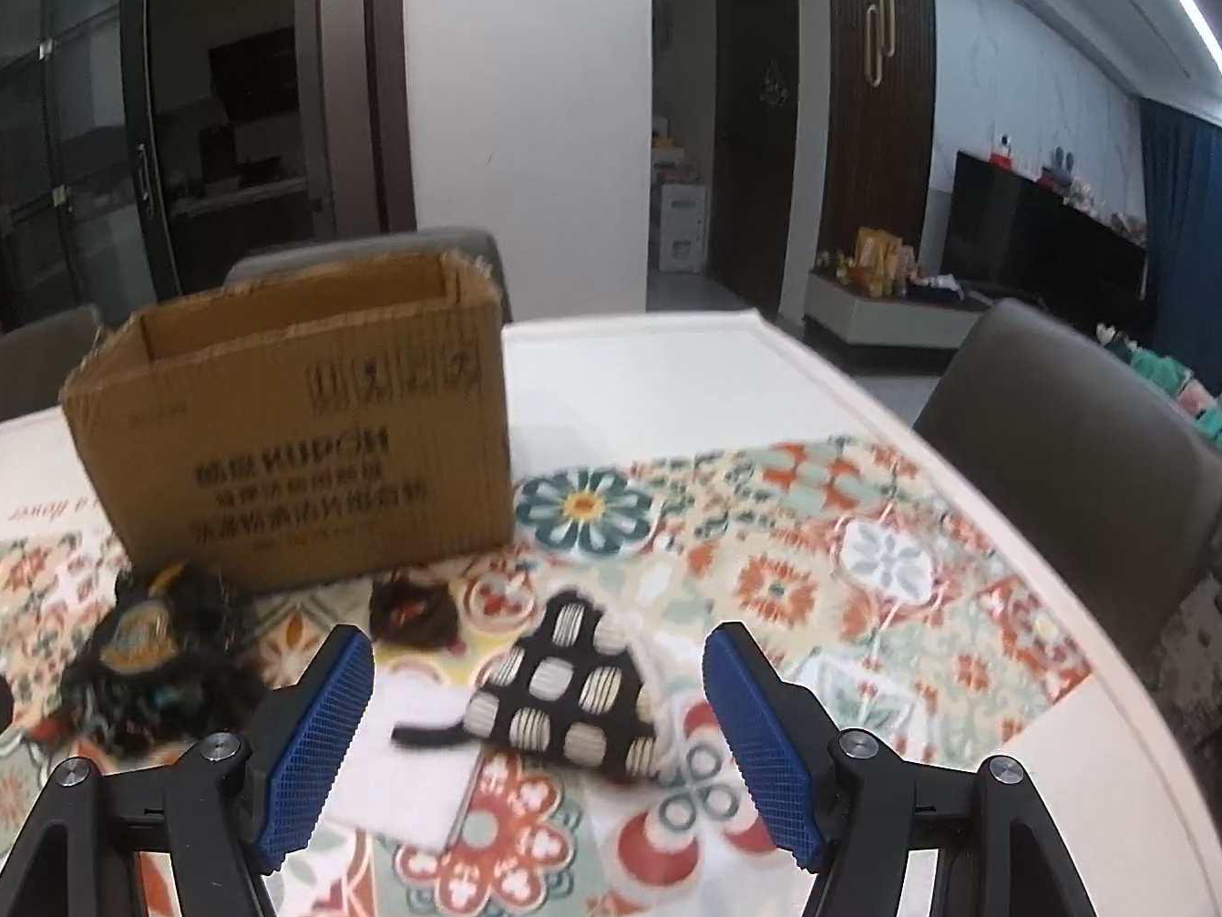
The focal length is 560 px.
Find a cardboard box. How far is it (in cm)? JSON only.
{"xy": [313, 423], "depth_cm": 25.1}
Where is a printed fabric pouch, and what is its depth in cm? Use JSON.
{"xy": [571, 695], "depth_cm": 21.0}
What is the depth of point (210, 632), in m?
0.233
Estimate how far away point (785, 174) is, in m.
2.323
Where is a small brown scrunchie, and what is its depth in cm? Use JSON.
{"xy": [419, 616], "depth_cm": 27.0}
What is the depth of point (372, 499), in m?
0.286
